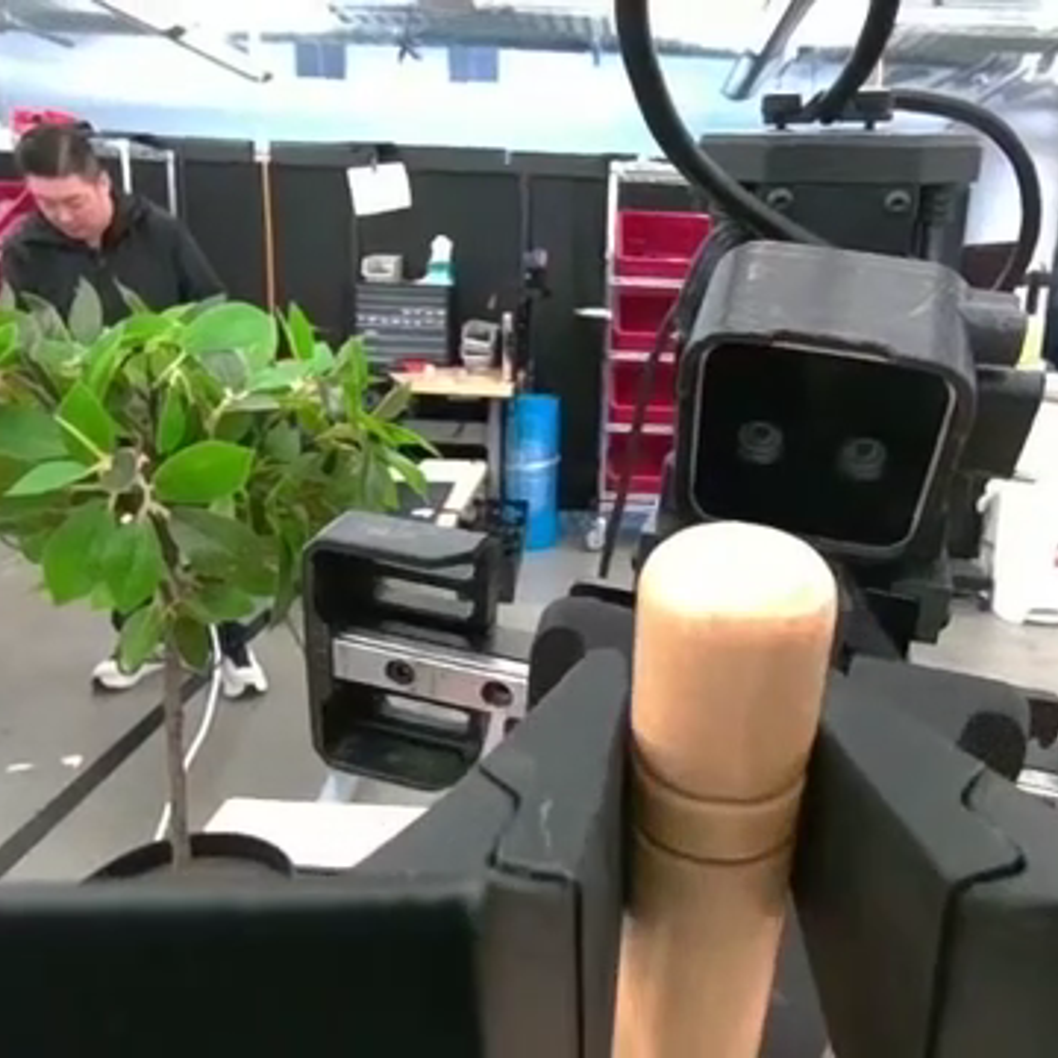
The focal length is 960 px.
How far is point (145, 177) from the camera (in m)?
4.46
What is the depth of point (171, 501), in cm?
40.1
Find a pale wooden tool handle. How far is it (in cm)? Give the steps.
Location: (736, 612)
Edges: (633, 787), (797, 797)
Size in pixels = sqrt((797 - 633)**2 + (797 - 787)**2) = 164 px
True size ~ 1.4 cm
Distance = focal length * true size / size in pixels = 960 * 1.4 / 164 = 8.2 cm
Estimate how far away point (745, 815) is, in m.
0.08
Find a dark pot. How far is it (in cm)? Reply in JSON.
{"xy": [233, 856], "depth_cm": 57.9}
